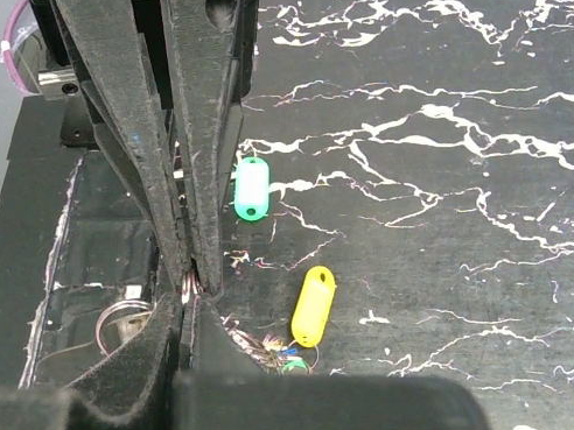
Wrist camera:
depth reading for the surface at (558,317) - 30 cm
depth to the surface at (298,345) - 29 cm
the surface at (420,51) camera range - 40 cm
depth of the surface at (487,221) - 33 cm
